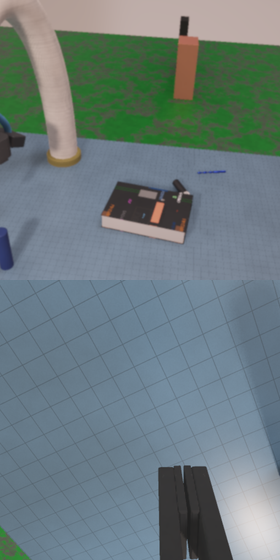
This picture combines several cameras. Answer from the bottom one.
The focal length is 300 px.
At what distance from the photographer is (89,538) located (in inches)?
9.12

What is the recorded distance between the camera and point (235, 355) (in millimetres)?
170

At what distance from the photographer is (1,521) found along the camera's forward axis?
0.23 m

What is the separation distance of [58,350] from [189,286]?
0.08 m

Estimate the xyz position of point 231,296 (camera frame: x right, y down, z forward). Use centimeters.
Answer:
(4.9, -6.6, 15.7)

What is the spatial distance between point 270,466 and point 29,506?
172 millimetres

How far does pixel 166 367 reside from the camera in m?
0.17

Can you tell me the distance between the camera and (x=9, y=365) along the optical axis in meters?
0.17

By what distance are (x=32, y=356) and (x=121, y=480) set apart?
0.10 meters

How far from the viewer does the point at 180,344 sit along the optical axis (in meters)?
0.17

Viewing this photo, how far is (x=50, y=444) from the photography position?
7.76 inches

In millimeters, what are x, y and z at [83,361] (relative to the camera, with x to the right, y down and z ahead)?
(-32, -34, 174)

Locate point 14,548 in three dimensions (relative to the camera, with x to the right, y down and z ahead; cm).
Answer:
(-60.6, 62.3, 149.0)

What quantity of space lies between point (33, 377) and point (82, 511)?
103mm

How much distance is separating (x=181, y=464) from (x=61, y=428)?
0.269 ft

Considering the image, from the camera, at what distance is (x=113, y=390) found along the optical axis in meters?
0.18

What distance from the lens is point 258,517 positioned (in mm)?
220
